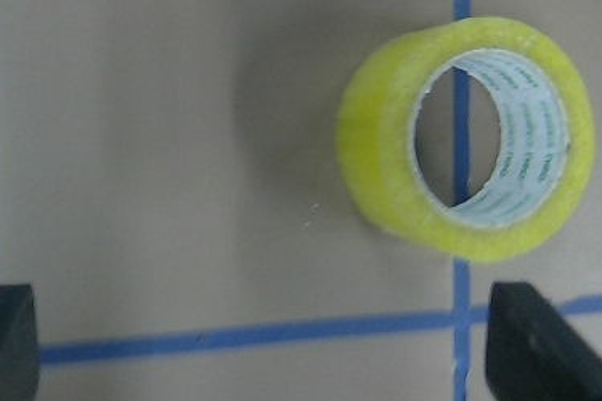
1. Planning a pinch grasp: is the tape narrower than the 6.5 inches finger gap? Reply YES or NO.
YES.
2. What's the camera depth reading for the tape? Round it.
14 inches.
